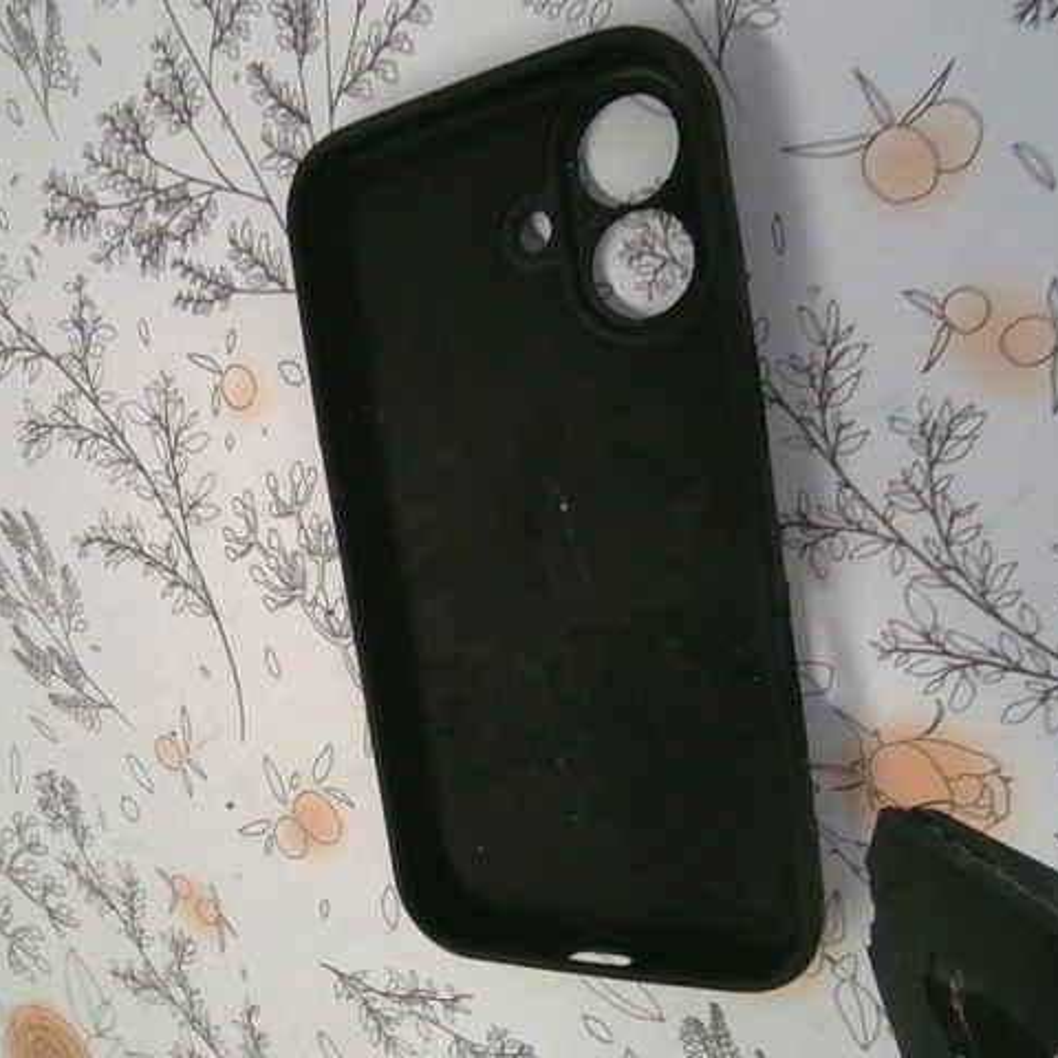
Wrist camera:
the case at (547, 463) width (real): 7.6 cm.
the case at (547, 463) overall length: 15.5 cm.
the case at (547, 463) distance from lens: 16.4 cm.
